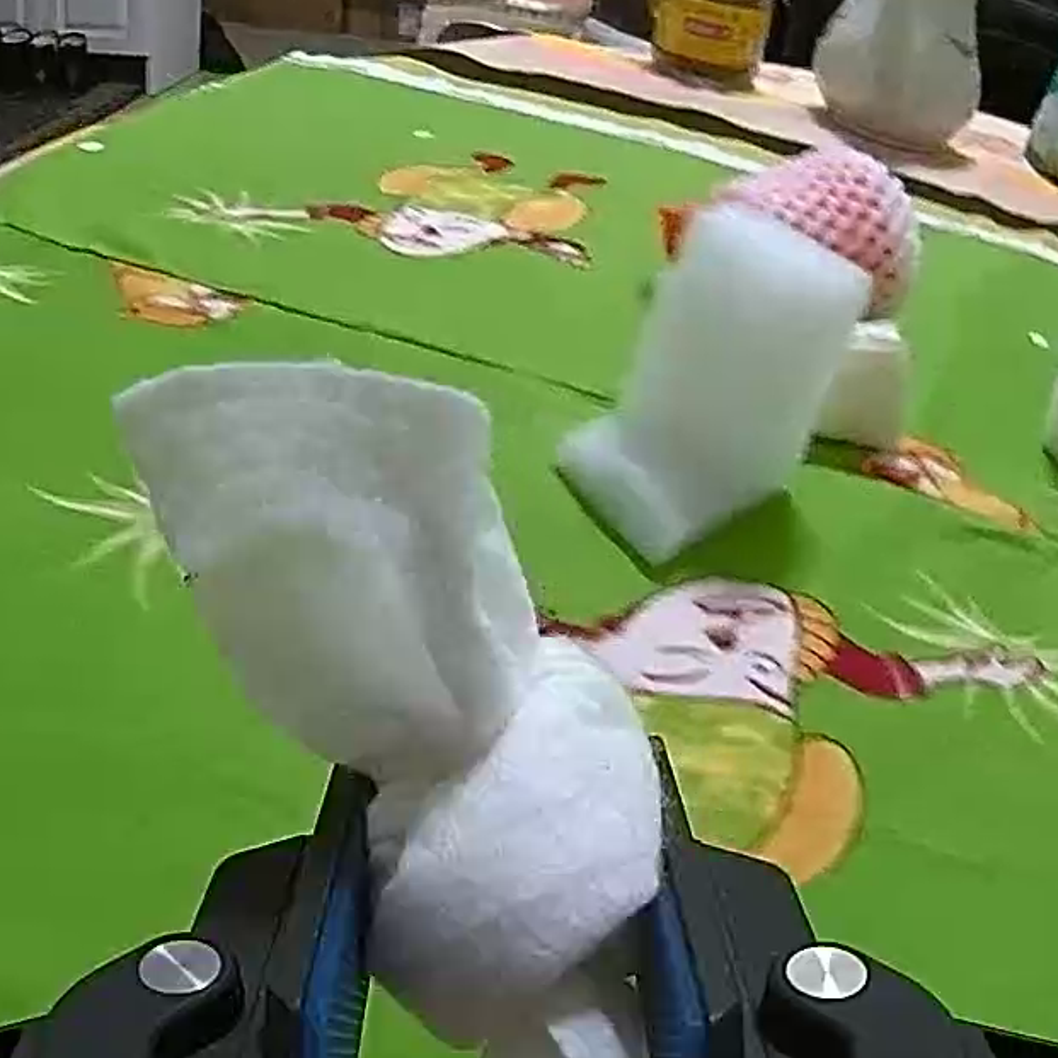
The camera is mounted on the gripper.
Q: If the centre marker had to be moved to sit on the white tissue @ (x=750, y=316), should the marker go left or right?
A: right
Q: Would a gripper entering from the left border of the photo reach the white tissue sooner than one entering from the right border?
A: no
